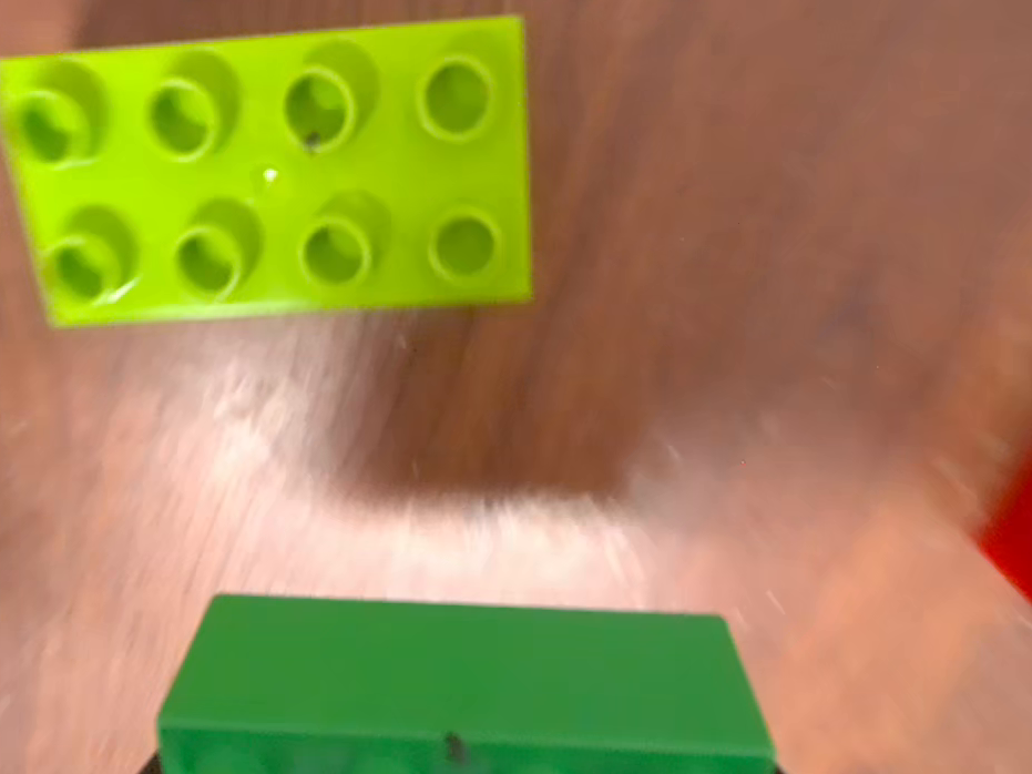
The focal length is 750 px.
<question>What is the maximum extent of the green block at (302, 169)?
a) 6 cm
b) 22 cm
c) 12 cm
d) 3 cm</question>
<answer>a) 6 cm</answer>
